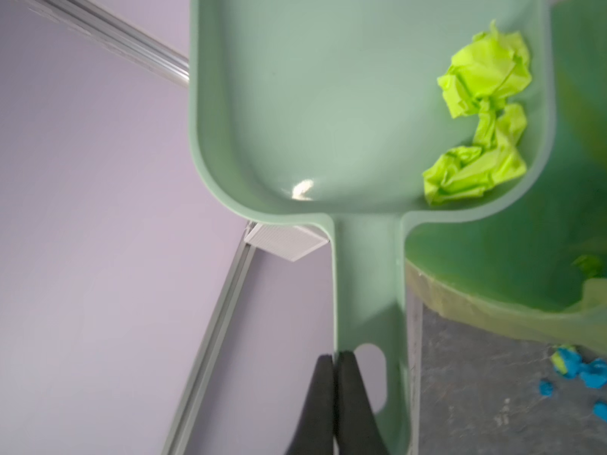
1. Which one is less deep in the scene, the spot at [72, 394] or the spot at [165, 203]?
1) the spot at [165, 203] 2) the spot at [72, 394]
2
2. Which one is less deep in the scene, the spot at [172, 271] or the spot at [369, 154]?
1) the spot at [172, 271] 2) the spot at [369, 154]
2
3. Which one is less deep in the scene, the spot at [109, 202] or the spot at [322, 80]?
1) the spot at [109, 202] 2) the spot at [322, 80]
2
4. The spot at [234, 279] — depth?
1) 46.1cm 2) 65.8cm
1
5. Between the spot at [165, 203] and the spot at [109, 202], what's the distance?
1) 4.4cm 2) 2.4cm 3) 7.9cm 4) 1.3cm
3
